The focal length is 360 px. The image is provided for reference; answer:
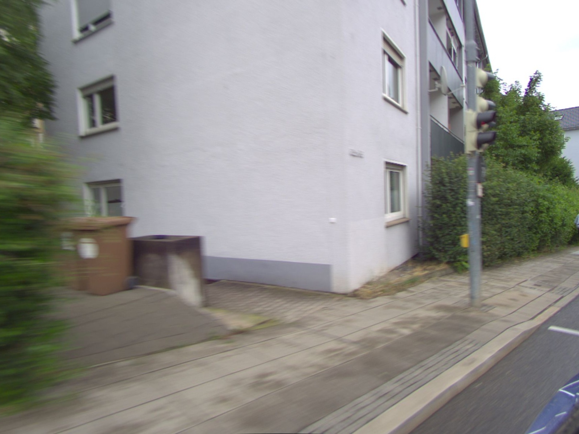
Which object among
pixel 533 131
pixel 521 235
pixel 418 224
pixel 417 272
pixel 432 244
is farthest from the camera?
pixel 533 131

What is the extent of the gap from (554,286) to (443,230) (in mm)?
2377

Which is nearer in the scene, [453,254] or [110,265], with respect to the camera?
[110,265]

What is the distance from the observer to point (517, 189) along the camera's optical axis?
10578 mm

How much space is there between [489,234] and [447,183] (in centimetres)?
202

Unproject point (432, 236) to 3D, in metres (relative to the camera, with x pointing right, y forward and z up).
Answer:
(3.65, 9.22, -0.47)

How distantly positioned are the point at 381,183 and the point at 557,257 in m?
8.10

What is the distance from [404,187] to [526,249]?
560 centimetres

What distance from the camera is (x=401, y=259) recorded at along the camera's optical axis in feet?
29.6

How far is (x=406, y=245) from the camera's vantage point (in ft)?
31.1

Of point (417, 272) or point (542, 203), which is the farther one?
point (542, 203)

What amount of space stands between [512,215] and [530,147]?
6.72 metres

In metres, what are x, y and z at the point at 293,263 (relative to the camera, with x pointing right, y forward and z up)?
(0.08, 6.96, -0.86)

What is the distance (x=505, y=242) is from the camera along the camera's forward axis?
1049cm

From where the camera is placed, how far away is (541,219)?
12074mm

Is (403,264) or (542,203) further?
(542,203)

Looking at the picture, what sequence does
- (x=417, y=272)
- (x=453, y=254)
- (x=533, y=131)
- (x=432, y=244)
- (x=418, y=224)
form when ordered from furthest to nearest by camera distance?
(x=533, y=131) > (x=418, y=224) > (x=432, y=244) > (x=453, y=254) > (x=417, y=272)

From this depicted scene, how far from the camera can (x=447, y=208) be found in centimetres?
857

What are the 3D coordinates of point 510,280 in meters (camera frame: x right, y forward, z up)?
(4.65, 7.68, -1.29)

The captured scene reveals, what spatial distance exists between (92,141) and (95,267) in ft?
22.8

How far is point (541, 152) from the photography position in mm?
17120

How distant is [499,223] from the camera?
9876mm

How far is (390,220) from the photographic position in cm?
860
